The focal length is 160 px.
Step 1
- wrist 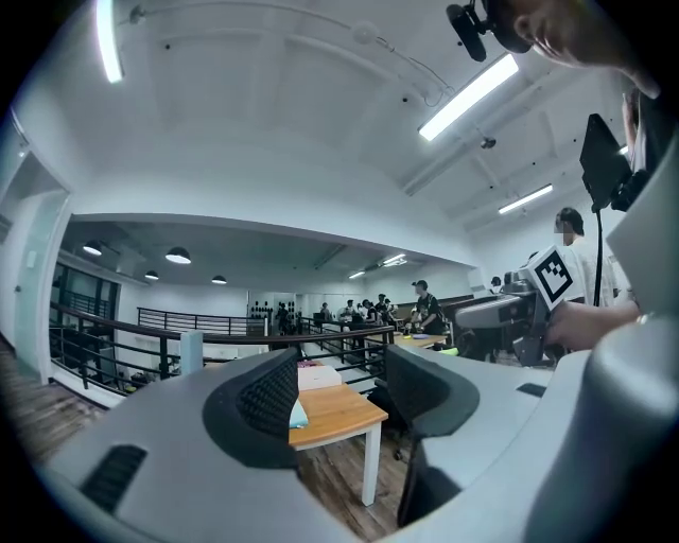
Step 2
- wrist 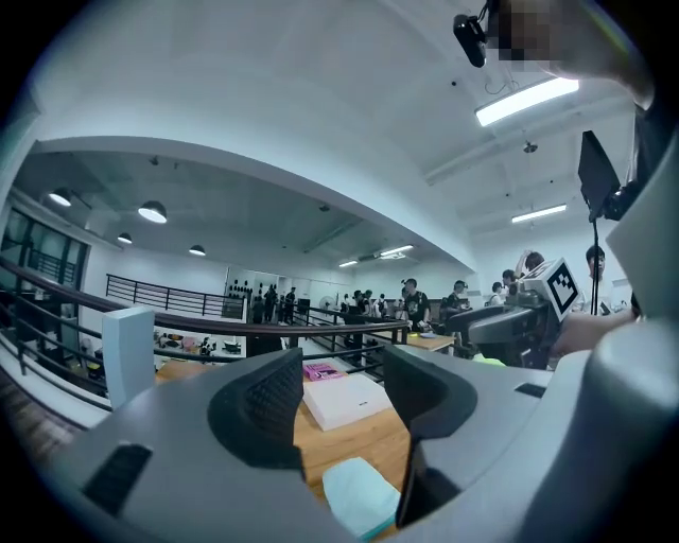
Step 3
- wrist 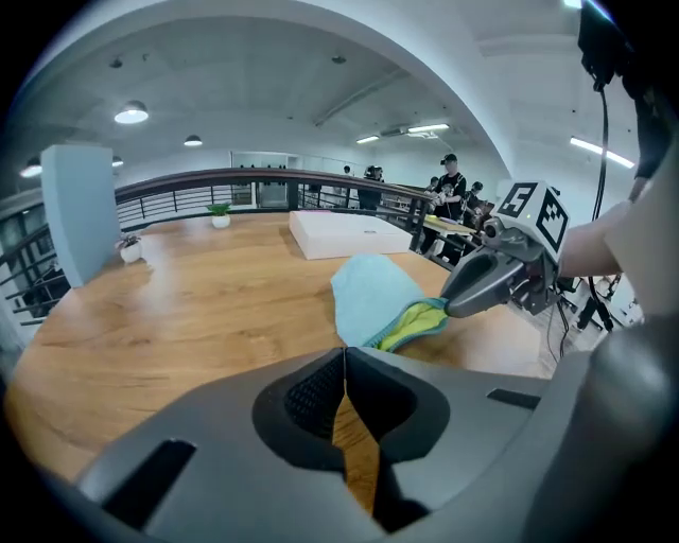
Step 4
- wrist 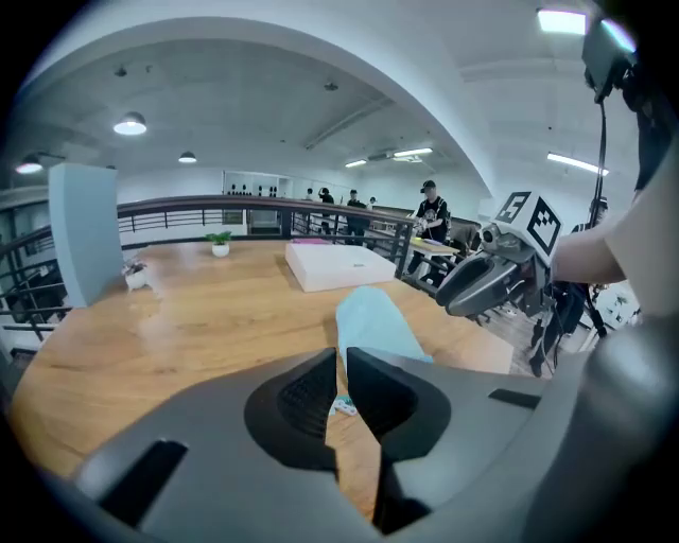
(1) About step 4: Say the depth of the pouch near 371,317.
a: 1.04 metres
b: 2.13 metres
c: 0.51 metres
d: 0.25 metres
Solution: d
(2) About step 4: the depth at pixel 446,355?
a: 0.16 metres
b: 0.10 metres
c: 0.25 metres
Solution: c
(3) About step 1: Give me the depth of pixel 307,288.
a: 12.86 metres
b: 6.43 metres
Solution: b
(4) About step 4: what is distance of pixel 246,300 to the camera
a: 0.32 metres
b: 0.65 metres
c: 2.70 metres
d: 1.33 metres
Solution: a
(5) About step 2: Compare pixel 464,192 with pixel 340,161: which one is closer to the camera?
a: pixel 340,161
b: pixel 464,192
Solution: a
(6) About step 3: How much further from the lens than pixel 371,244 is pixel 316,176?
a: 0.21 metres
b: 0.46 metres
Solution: b
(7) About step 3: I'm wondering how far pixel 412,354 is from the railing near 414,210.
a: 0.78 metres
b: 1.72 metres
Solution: b
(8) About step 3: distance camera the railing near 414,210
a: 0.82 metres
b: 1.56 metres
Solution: b
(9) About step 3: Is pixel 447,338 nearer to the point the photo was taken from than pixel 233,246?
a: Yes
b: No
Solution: a
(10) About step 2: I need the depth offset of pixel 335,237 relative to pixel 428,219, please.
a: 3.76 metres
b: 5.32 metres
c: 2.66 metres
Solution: c
